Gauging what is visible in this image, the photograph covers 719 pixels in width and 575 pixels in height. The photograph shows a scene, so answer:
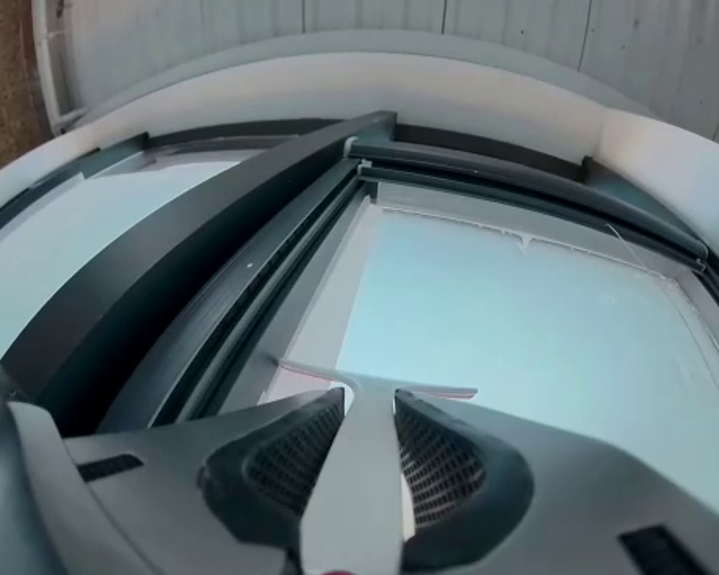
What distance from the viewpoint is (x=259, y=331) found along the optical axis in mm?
158

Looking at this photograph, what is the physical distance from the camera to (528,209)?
297 mm

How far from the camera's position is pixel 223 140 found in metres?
1.02

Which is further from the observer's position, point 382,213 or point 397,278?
point 382,213

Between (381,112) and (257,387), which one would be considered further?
(381,112)

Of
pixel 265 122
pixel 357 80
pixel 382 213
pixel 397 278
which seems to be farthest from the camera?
pixel 265 122

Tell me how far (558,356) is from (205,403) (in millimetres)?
309

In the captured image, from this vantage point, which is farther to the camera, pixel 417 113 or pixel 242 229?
pixel 417 113

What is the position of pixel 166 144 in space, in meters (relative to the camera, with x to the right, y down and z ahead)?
(-1.264, -0.907, 1.151)

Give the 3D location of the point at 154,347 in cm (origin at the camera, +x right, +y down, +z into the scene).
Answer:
(-11.4, 3.4, 10.8)

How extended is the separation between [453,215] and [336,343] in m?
0.30

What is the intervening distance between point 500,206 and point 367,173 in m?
0.21

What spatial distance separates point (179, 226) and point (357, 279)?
0.618 feet

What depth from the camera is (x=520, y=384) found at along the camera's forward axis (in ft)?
0.59

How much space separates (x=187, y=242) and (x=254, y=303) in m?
0.06

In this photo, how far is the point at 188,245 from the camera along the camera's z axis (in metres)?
0.14

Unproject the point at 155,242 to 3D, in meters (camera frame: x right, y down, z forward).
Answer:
(-0.136, -0.029, 0.129)

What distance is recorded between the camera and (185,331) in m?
0.12

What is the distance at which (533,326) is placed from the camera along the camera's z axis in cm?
23.1

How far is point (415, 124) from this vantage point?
858mm

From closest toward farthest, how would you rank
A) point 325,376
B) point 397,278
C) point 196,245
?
point 196,245 < point 325,376 < point 397,278

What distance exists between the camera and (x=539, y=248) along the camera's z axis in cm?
34.5

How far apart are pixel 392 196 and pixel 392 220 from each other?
0.154 ft
